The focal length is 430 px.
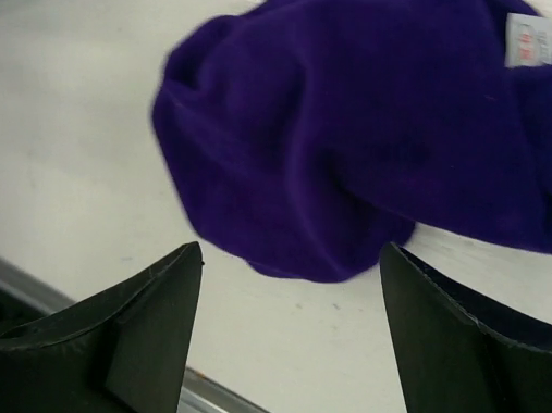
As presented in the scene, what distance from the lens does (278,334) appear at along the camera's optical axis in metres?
0.348

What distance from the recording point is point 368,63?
0.645 ft

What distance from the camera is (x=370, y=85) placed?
19.9 cm

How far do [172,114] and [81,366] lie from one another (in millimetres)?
184

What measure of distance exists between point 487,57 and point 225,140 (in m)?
0.132

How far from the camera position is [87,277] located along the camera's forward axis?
0.448 meters

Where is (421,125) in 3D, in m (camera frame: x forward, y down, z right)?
(0.199, -0.038, 0.069)

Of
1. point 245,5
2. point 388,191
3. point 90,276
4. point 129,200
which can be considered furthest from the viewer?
point 90,276

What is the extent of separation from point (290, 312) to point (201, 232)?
0.381 feet

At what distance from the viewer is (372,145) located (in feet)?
0.683

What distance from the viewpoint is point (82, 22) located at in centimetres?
36.4

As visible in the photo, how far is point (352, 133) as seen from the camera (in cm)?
20.9

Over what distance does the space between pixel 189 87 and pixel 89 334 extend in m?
0.178

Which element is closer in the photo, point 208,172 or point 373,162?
point 373,162

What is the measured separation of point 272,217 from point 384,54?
104 millimetres

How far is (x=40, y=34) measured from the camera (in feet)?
1.283

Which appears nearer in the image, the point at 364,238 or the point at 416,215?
the point at 416,215

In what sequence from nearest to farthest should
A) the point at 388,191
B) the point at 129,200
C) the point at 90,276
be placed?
the point at 388,191, the point at 129,200, the point at 90,276

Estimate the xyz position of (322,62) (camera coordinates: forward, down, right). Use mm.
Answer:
(200, -68, 22)

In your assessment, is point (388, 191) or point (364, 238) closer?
point (388, 191)

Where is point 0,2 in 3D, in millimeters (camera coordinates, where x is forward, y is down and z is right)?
(407, -192, -258)

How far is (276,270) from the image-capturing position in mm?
257

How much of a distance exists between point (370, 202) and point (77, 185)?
310 millimetres
